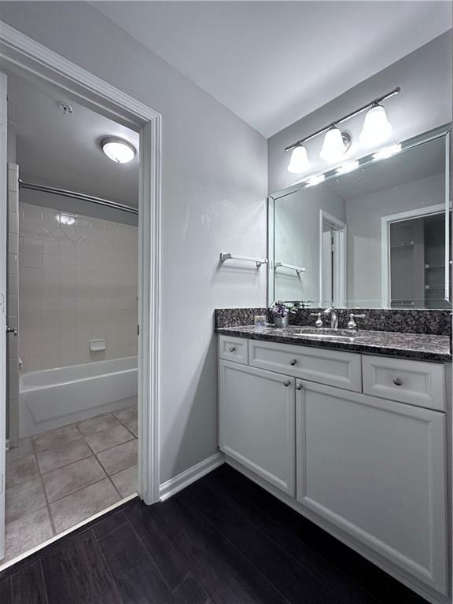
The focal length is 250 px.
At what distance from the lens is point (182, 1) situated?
111cm

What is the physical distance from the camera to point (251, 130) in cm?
189

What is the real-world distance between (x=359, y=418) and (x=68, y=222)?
10.6 feet

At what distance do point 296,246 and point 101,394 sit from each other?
2.21 metres

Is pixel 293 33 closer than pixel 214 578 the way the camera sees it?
No

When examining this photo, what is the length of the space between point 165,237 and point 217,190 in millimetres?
539

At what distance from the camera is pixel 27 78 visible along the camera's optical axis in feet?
3.36

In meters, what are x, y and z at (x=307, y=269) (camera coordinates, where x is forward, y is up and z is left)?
(1.91, 0.25, -0.62)

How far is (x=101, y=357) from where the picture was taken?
10.0 feet

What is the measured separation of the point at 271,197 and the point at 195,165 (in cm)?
75

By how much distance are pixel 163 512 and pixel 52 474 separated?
81 centimetres

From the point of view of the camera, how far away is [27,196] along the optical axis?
2.54m

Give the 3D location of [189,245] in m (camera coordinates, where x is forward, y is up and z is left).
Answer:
(1.49, 0.33, 0.22)

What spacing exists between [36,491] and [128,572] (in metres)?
0.81

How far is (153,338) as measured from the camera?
1322mm

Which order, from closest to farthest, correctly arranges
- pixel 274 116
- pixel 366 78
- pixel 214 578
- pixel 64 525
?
pixel 214 578 < pixel 64 525 < pixel 366 78 < pixel 274 116

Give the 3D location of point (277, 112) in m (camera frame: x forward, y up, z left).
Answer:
(1.74, 1.32, -0.35)

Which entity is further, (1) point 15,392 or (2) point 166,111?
(1) point 15,392

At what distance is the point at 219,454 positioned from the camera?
1.64 metres

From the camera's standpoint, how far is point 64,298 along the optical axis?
2.78 meters

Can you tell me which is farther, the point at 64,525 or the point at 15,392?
the point at 15,392

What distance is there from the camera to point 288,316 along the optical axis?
74.0 inches

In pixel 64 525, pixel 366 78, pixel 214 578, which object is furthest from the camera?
pixel 366 78
